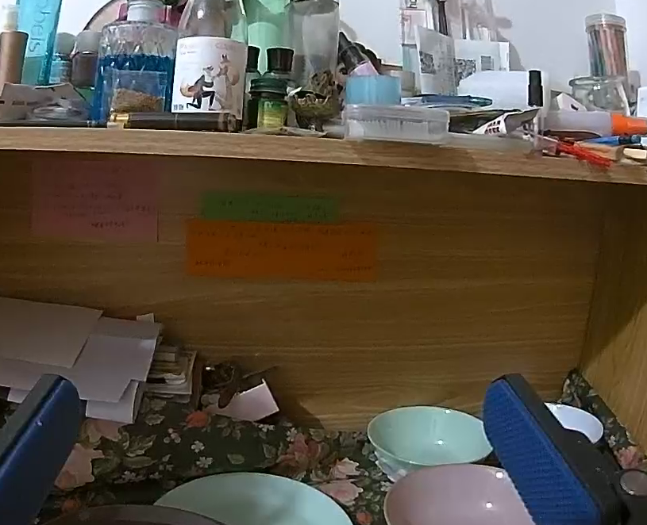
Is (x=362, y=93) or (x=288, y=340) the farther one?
(x=288, y=340)

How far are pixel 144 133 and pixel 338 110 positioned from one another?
14.5 centimetres

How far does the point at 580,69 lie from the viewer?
552 millimetres

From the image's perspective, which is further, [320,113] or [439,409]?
[439,409]

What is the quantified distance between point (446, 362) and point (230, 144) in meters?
0.415

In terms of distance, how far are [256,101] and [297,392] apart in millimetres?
347

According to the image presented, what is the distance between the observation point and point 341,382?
1.850ft

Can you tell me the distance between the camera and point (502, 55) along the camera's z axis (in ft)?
1.523

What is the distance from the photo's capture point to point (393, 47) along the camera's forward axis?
1.666 ft

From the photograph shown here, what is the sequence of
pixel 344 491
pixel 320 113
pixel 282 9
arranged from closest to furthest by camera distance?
pixel 320 113 → pixel 282 9 → pixel 344 491

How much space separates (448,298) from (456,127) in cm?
28.4

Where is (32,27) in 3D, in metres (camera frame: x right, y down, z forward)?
(-0.241, -0.197, 0.324)

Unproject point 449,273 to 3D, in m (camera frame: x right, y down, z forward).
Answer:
(0.147, 0.013, 0.560)

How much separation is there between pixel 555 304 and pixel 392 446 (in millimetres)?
280

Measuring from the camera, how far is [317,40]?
0.381 m

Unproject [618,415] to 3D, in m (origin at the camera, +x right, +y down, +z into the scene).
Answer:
(0.375, 0.195, 0.515)

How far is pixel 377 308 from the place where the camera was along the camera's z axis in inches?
21.75

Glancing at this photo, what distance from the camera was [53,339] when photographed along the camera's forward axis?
403 mm

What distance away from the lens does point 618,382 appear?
20.81 inches

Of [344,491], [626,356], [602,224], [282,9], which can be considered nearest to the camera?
[282,9]

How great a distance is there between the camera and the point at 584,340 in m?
0.609

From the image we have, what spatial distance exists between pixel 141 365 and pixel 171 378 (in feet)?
0.136

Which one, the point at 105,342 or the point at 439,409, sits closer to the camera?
the point at 105,342
